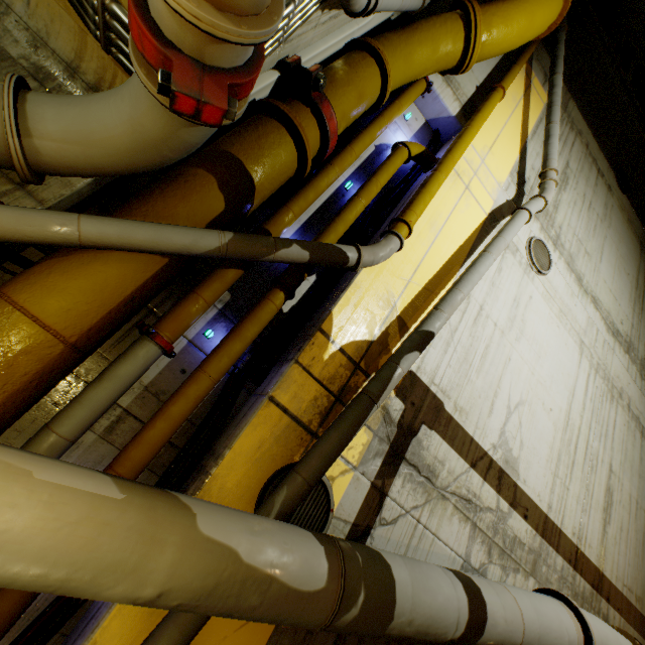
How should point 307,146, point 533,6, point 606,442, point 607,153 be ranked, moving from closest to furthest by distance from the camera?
point 307,146
point 533,6
point 606,442
point 607,153

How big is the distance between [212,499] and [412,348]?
2473 millimetres

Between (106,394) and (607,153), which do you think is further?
(607,153)

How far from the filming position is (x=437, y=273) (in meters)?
4.86

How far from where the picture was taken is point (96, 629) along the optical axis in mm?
2270

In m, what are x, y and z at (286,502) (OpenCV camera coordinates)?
(-0.29, 1.48, 2.66)

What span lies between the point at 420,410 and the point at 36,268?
4.12 metres

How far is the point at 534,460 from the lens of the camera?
17.3 ft

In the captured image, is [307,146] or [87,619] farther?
[307,146]

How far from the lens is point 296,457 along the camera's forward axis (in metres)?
3.24

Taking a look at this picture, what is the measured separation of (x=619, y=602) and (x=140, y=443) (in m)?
8.58

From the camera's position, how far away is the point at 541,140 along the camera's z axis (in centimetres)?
768

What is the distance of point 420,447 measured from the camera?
13.4 feet

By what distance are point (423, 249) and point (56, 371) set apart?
4.46m

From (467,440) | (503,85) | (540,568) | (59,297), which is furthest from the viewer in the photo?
(503,85)

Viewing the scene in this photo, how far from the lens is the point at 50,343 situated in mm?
2252

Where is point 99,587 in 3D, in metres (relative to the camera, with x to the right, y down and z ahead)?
(-0.99, 1.17, 1.43)

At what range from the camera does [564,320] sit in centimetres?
667

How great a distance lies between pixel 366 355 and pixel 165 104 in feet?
9.87

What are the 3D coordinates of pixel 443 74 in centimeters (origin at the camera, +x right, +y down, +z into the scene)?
(224, -459, 595)

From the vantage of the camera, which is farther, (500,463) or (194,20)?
(500,463)

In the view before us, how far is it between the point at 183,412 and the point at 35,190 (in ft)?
6.96

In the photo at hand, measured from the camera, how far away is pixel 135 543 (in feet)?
4.91
